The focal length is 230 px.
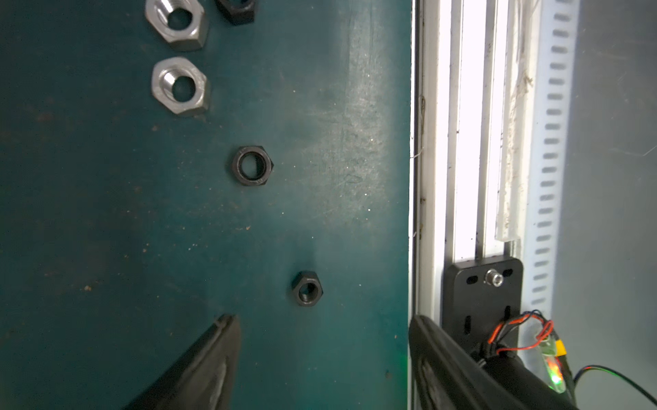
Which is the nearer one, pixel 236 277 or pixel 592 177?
pixel 236 277

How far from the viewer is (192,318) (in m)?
0.136

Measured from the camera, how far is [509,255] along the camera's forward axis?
6.78 inches

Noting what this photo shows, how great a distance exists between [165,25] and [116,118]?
0.050m

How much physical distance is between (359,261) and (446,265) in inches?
2.92

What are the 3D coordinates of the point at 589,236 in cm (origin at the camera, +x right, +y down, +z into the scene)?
(25.2, 3.4, 21.9)

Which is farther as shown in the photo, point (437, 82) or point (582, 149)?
point (582, 149)

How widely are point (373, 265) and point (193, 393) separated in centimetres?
12.2

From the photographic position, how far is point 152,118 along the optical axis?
0.120 m

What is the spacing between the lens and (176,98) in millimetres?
121

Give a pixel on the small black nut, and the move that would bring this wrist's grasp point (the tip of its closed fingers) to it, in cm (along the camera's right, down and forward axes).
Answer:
(307, 292), offset (-1.2, 0.8, 5.5)

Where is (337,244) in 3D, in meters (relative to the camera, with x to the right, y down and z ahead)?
(0.008, 0.029, 0.154)

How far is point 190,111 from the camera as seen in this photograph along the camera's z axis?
4.69 inches

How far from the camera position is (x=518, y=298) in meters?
0.173

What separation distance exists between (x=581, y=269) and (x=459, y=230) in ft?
0.504

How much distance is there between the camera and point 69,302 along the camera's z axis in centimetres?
11.9

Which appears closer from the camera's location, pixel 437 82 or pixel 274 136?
pixel 274 136

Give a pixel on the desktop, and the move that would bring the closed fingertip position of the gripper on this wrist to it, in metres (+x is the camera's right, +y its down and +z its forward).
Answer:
(106, 213), offset (-0.113, -0.043, 0.024)

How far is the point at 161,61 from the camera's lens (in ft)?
0.387
